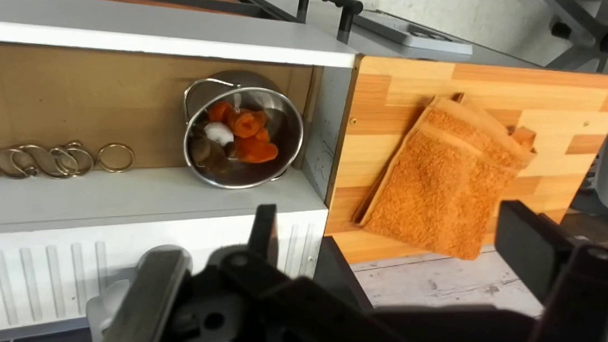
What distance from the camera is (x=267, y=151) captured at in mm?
423

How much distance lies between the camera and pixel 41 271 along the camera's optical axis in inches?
13.96

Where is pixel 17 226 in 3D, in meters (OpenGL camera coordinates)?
(-0.230, -0.045, -0.336)

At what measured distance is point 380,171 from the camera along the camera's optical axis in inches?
16.52

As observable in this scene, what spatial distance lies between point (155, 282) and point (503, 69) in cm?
42.0

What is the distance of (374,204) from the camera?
1.382 feet

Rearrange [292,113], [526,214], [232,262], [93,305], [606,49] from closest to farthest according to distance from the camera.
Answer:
[232,262], [526,214], [93,305], [292,113], [606,49]

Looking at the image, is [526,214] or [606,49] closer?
[526,214]

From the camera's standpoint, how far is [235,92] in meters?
0.374

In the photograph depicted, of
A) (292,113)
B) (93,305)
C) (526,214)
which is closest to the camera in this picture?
(526,214)

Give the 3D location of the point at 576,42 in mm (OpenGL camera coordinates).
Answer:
(675, 317, -972)

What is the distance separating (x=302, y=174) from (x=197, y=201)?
0.420 ft

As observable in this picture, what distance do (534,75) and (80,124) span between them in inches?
18.56

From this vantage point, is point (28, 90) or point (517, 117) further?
point (517, 117)

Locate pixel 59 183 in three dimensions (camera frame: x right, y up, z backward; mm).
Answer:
(-231, -12, -394)

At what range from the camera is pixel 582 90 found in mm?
479

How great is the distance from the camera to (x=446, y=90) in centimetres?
40.1

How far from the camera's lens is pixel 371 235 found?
18.10 inches

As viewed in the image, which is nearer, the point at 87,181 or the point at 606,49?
the point at 87,181

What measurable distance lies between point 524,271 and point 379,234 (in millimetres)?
306

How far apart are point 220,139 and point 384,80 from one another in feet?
0.554

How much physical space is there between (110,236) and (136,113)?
0.121 meters

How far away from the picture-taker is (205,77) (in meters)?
0.402
